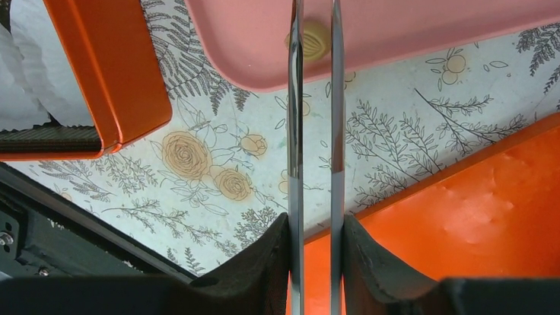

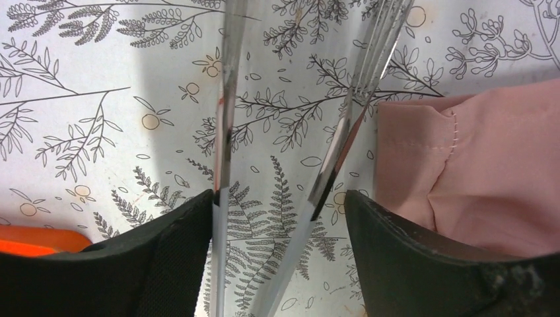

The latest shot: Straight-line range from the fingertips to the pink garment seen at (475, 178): 0.097 m.
